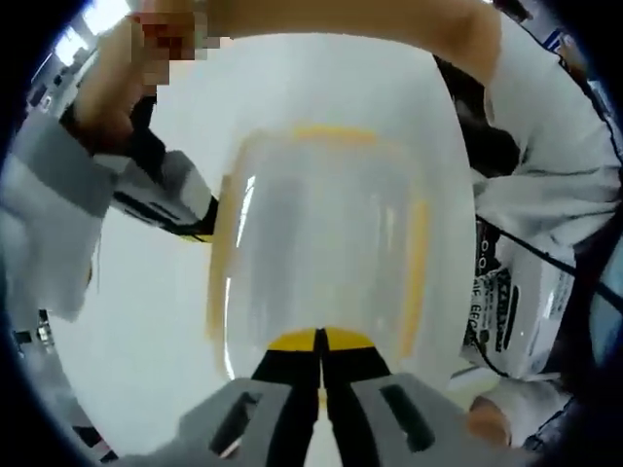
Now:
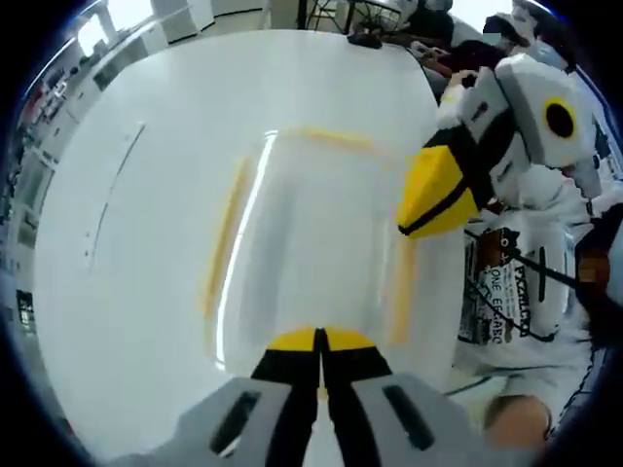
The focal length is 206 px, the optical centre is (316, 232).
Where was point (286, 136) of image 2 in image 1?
[280, 124]
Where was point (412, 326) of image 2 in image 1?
[421, 322]
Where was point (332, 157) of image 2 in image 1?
[332, 144]
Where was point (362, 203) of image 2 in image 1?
[368, 196]
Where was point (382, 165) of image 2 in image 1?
[388, 151]
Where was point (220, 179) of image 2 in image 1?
[212, 179]
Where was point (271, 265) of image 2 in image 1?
[274, 270]
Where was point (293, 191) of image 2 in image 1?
[292, 187]
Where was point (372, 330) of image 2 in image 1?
[381, 329]
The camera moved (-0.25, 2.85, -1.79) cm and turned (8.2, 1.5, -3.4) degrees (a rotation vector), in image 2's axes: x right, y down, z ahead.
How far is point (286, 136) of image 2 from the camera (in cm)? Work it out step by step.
Same point in image 1: (280, 124)
Lens distortion: too large to triangulate
Depth ≈ 25.0 cm
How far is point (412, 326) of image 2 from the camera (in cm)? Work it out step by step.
Same point in image 1: (421, 322)
Lens distortion: too large to triangulate
Depth ≈ 19.8 cm
